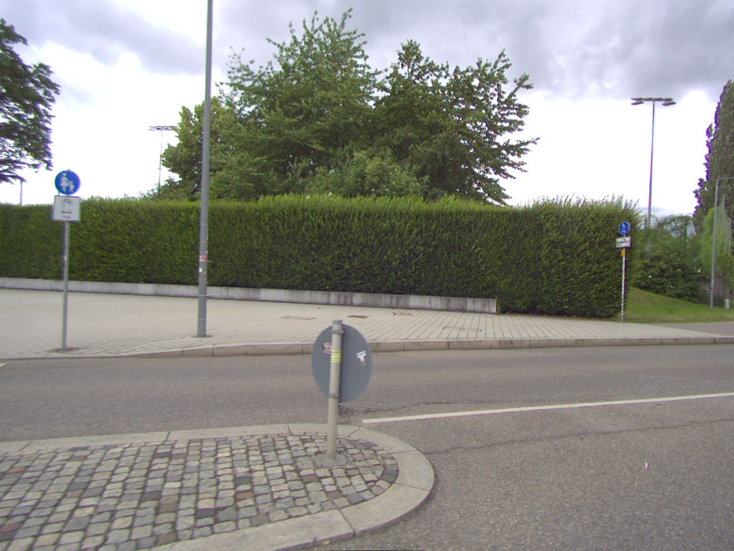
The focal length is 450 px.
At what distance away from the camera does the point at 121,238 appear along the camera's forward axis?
767 inches

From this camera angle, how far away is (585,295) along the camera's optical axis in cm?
1558

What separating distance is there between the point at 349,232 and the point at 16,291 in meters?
13.1

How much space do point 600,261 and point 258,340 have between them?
12357 mm

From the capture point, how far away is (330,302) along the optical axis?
55.6 ft

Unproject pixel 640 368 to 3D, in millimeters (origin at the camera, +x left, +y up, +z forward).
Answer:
(-4662, -1520, 7612)

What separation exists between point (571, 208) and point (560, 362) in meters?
9.34

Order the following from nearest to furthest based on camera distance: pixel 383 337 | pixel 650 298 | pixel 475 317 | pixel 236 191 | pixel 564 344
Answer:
pixel 383 337, pixel 564 344, pixel 475 317, pixel 236 191, pixel 650 298

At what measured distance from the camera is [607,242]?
15.4 m

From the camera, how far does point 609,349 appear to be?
9485 mm

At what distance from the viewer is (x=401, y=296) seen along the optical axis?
16.7 m

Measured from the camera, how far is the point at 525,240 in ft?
52.0

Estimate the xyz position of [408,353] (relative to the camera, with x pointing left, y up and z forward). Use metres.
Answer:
(-0.78, -1.39, 8.36)

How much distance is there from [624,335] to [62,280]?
2216 centimetres

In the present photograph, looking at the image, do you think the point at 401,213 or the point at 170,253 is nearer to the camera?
the point at 401,213

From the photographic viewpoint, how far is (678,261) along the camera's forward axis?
3077cm

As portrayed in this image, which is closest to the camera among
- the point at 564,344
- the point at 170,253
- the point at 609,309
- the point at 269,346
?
the point at 269,346

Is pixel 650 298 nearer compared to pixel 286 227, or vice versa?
pixel 286 227

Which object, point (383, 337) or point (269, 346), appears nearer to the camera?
point (269, 346)

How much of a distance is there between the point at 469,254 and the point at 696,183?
229 feet

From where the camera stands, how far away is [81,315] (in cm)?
1125

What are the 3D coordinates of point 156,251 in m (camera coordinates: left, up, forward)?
(8.93, 0.99, 19.36)

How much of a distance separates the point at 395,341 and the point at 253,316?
461cm
